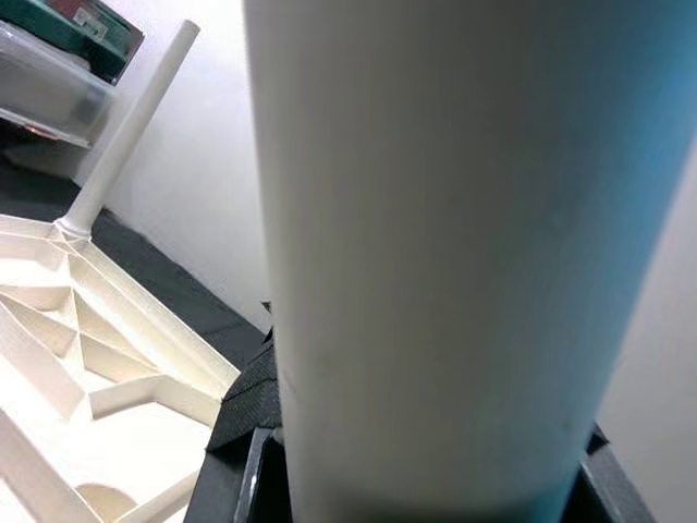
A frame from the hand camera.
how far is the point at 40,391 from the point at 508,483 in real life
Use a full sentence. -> The direct distance between the point at 508,483 and the point at 40,391 works out to 0.440 m.
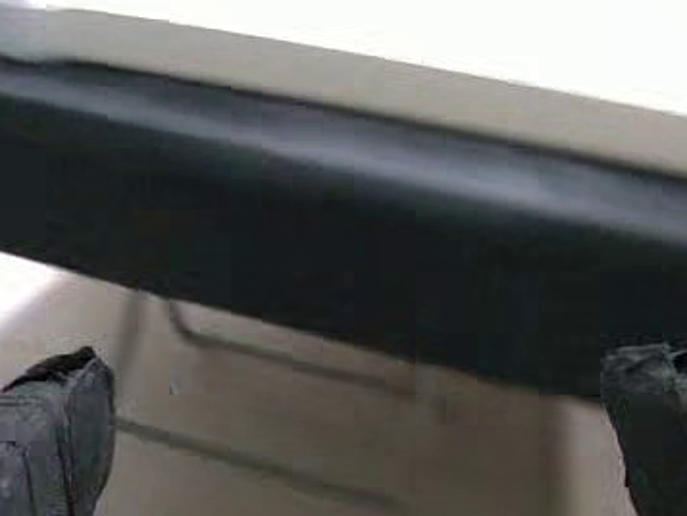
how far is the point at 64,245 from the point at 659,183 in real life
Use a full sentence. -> The direct distance between the point at 659,183 and the point at 64,245 works out to 0.346 m.
